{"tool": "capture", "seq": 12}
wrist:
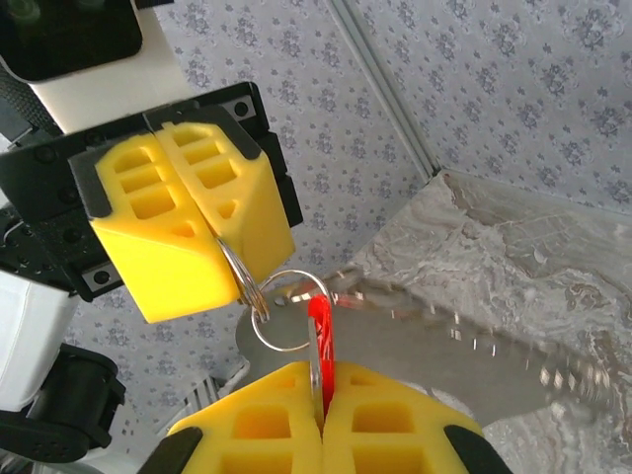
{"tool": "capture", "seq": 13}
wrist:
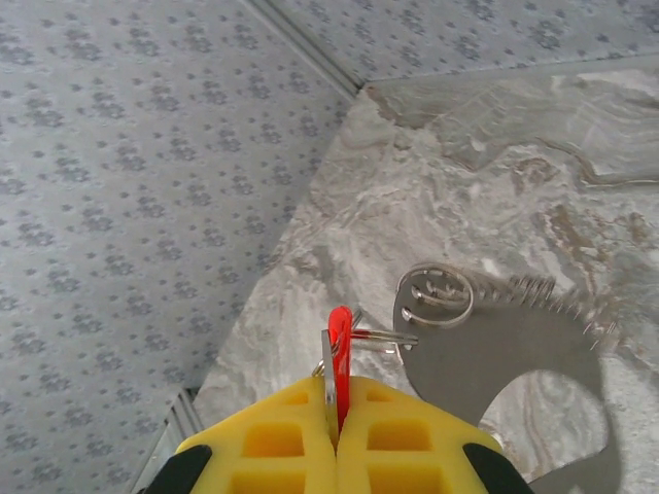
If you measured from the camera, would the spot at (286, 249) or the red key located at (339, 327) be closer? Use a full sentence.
Comparing the spot at (286, 249) and the red key located at (339, 327), the smaller distance from the camera belongs to the red key located at (339, 327).
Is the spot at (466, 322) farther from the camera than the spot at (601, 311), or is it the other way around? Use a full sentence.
Between the spot at (466, 322) and the spot at (601, 311), the one lying at greater depth is the spot at (466, 322).
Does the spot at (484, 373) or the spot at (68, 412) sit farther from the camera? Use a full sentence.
Depth comparison of the spot at (484, 373) and the spot at (68, 412): the farther is the spot at (68, 412).
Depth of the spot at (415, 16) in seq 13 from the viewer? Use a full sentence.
Seen from the camera, the spot at (415, 16) in seq 13 lies at a depth of 0.567 m.
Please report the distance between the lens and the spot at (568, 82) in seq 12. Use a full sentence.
Measured from the camera, the spot at (568, 82) in seq 12 is 0.504 m away.
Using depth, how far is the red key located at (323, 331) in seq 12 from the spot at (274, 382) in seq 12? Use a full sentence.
In the real scene, the red key located at (323, 331) in seq 12 and the spot at (274, 382) in seq 12 are separated by 0.016 m, point to point.
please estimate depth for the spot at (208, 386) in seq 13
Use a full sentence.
The spot at (208, 386) in seq 13 lies at roughly 0.765 m from the camera.
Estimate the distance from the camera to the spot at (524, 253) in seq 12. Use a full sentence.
The depth at the spot at (524, 253) in seq 12 is 0.635 m.
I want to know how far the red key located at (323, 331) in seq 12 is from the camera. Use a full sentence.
The red key located at (323, 331) in seq 12 appears at a camera distance of 0.076 m.
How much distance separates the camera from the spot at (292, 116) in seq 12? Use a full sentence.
The estimated depth of the spot at (292, 116) in seq 12 from the camera is 0.778 m.
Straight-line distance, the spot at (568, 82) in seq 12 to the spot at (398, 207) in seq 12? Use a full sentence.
The distance from the spot at (568, 82) in seq 12 to the spot at (398, 207) in seq 12 is 0.503 m.
